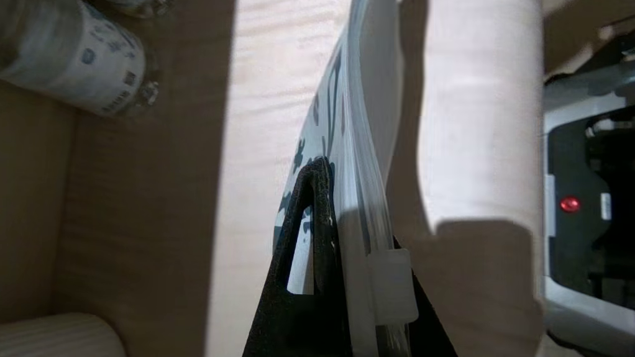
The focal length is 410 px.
**Which has the larger distance to the camera, the surface at (444, 268) or the surface at (190, 307)?**
The surface at (190, 307), it's more distant.

**Tell me the distance from the viewpoint to the surface at (556, 307).**
Approximately 66.5 cm.

**Q: distance between the surface at (160, 289) and the surface at (444, 268)?**
My estimate is 19.9 cm.

**Does the surface at (160, 289) lie beyond 60 cm of the camera? Write 1 for yes and 0 for no.**
0

**How far does the surface at (320, 58) lie from the point of view of this shot?**
Around 28.3 cm.

**Any idea how far the surface at (556, 307) is from the surface at (190, 307)?**
approx 61.9 cm

**How far is the surface at (2, 131) from me, looking through this camera?**
It's 28.0 cm away.

**Determine whether the surface at (107, 308) is positioned at a distance of less than 20 cm from the camera. Write 1 for yes and 0 for no.**
0

